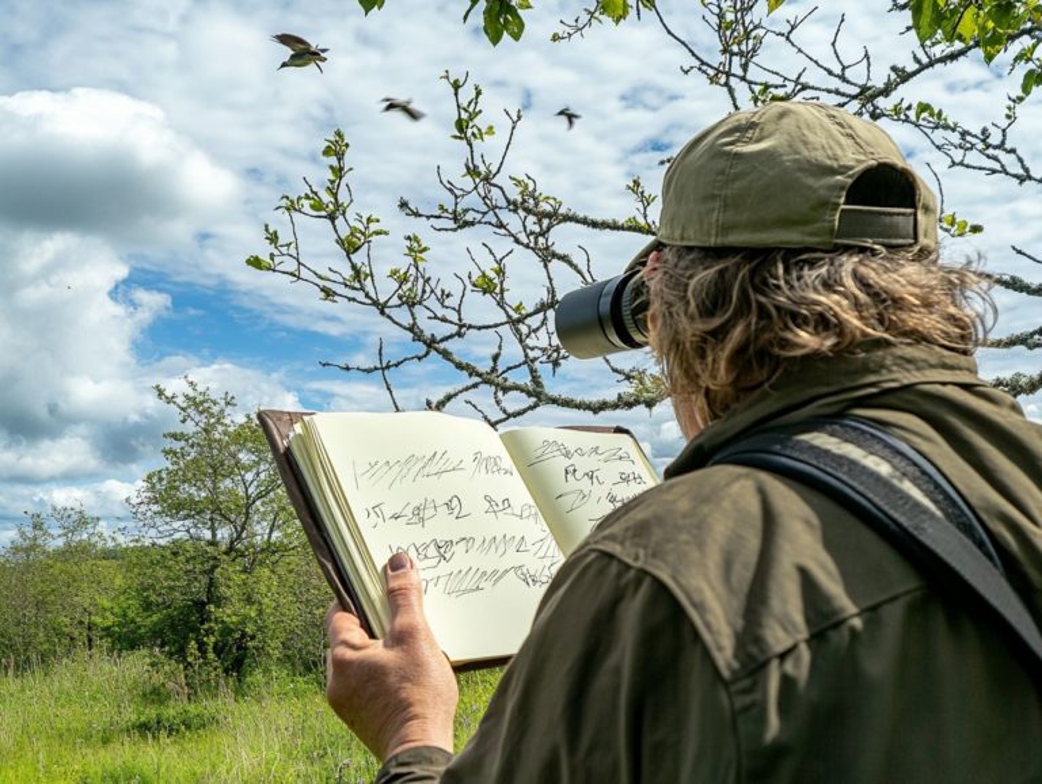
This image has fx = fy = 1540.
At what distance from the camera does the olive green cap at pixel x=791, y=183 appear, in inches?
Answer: 40.1 inches
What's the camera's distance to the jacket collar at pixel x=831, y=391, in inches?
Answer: 38.2 inches
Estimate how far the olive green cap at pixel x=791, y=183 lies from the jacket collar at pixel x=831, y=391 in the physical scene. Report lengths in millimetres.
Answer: 147 millimetres
